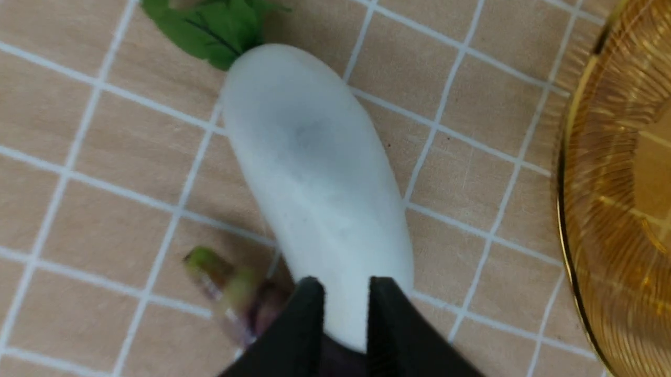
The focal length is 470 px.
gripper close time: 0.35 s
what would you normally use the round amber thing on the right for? holding or serving food
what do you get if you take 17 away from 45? 28
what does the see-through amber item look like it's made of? glass or clear plastic
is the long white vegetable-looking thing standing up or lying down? it's lying down on the surface.
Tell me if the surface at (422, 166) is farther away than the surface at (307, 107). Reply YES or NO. YES
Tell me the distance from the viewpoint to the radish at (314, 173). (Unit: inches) approximately 7.0 inches
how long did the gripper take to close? it took 0.35 s to close.
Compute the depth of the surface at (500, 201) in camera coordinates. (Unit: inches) approximately 9.7 inches
